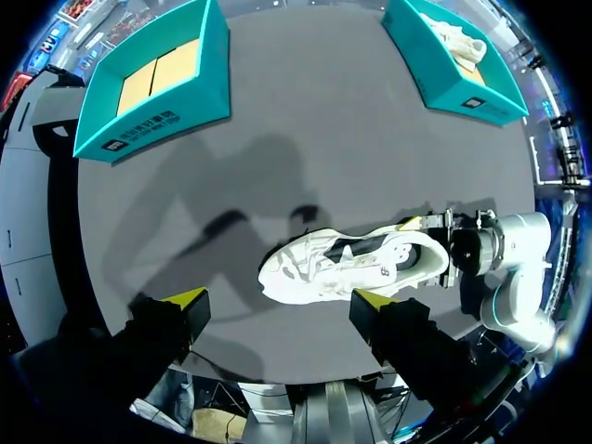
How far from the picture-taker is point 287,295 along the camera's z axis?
0.941 ft

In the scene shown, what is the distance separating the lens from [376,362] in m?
0.358

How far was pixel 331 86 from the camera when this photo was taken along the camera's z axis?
30.7cm

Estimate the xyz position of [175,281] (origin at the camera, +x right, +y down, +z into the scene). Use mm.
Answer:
(-258, 130, 351)

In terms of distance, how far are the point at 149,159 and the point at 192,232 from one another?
0.202m

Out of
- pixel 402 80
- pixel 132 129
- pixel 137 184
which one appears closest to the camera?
pixel 132 129

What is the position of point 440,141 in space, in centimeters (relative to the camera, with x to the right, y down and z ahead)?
(31.0, -17.0, 30.8)

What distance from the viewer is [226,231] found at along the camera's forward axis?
0.337 m

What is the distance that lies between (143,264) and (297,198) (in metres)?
0.385

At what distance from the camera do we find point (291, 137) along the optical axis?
12.57 inches

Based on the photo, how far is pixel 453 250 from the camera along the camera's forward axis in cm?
24.3

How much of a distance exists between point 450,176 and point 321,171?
0.941 feet

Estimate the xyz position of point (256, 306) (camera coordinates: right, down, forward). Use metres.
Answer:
(-0.074, 0.162, 0.349)

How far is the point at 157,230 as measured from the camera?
0.342 metres

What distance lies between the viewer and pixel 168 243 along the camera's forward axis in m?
0.343

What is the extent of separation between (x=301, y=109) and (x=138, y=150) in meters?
0.380

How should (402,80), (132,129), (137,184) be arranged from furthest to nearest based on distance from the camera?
1. (137,184)
2. (402,80)
3. (132,129)

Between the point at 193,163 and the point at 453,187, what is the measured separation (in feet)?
1.747

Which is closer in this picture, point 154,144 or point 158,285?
point 154,144

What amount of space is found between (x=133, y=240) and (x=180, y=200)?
18.2 centimetres

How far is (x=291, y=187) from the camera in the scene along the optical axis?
328mm

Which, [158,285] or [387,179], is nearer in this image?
[387,179]
